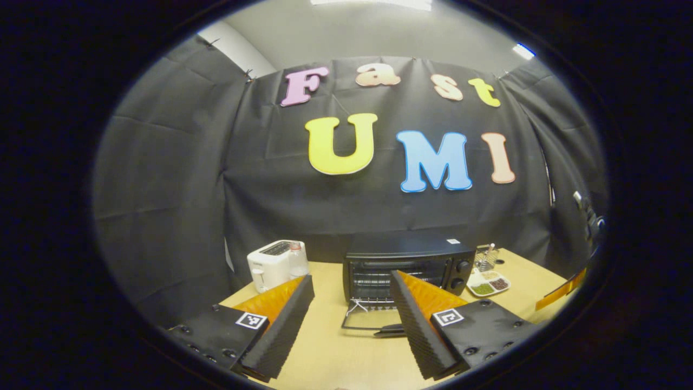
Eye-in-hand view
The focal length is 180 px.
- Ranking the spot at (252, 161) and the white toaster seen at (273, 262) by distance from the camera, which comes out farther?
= spot at (252, 161)
